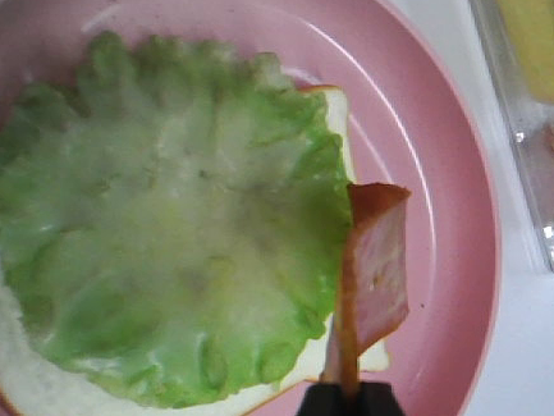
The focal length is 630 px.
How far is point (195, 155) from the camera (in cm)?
19.1
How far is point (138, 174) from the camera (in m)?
0.183
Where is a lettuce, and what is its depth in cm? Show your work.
Position in the image: (169, 206)
Edges: (150, 405), (184, 41)
Size in pixels = √((184 − 150)² + (405 − 41)²) = 366 px
Real size ≈ 11.3 cm
Distance from the camera = focal length × real size ÷ size in pixels = 630 × 11.3 ÷ 366 = 19.5 cm
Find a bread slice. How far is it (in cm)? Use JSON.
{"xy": [67, 411], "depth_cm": 18.1}
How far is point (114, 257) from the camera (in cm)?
17.8
